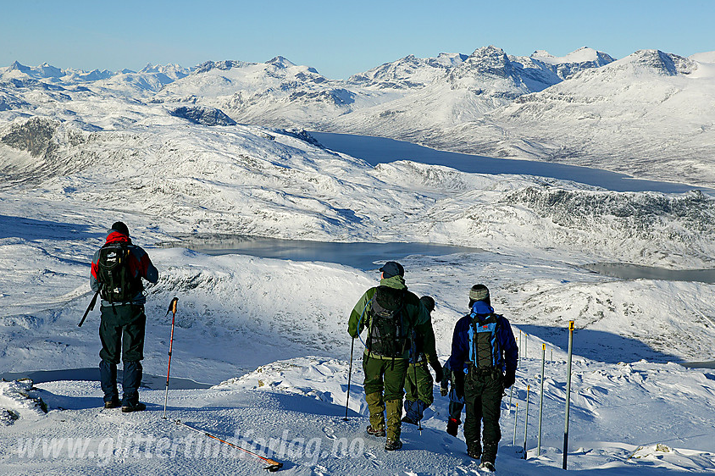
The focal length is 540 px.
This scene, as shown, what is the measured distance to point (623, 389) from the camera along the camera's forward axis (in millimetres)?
24772

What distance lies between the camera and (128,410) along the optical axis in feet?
27.9

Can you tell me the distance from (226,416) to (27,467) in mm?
2916

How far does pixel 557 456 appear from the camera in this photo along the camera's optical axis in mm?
13740

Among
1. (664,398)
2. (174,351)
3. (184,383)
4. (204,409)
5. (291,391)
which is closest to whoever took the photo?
(204,409)

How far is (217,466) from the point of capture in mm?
7011

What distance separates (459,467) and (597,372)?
22557 millimetres

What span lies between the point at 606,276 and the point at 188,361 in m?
61.4

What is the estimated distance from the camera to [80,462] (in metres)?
6.83

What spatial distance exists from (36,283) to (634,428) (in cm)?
6117

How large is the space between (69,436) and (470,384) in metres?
5.73

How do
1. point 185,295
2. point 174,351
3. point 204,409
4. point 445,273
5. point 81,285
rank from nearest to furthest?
point 204,409 → point 174,351 → point 185,295 → point 81,285 → point 445,273

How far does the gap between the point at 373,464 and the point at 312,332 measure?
36.8m

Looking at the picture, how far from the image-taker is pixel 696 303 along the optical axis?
52.6 meters

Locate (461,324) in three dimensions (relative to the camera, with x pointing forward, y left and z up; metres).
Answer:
(8.09, -1.54, -1.29)

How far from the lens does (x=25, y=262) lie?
69303 mm

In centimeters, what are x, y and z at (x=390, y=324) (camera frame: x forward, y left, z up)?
(788, -48, -126)

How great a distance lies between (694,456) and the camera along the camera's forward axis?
13.3 meters

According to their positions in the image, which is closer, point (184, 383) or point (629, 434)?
point (629, 434)

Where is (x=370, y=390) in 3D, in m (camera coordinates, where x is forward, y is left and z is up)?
(8.27, -0.20, -2.32)

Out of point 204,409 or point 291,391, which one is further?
point 291,391

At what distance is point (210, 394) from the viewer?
487 inches
